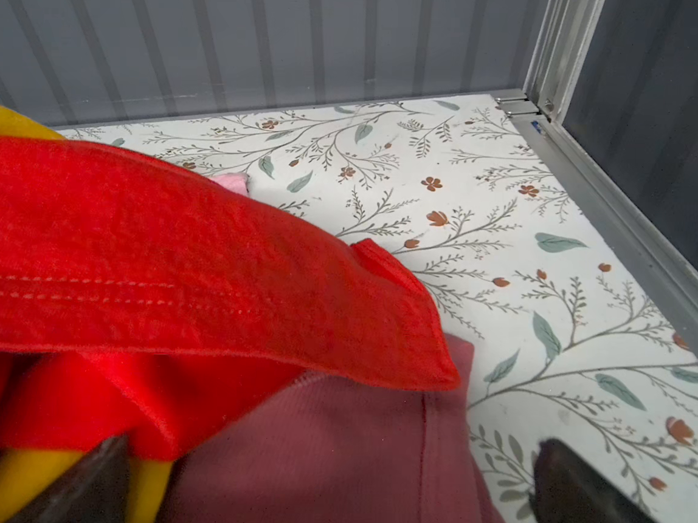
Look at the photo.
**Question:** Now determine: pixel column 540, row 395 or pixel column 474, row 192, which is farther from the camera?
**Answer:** Pixel column 474, row 192

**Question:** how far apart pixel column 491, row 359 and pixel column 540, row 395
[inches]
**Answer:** 1.1 inches

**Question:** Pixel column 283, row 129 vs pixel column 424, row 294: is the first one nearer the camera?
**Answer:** No

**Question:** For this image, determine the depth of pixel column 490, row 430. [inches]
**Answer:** 8.1 inches

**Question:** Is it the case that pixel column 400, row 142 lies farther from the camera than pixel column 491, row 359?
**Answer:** Yes

